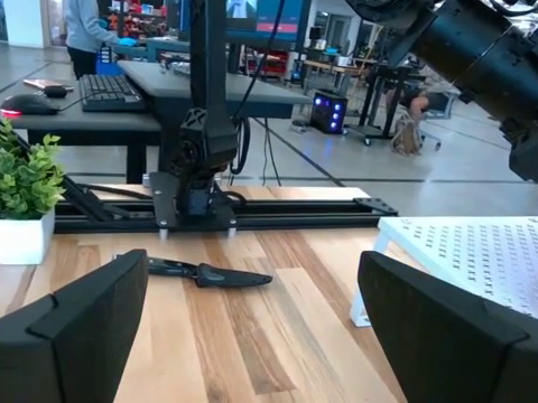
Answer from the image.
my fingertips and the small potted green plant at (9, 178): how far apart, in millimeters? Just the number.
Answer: 375
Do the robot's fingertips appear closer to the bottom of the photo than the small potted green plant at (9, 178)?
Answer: yes
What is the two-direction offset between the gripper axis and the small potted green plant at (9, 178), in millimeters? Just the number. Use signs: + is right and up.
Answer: [-240, -57]
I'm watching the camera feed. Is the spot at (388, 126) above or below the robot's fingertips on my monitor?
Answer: above
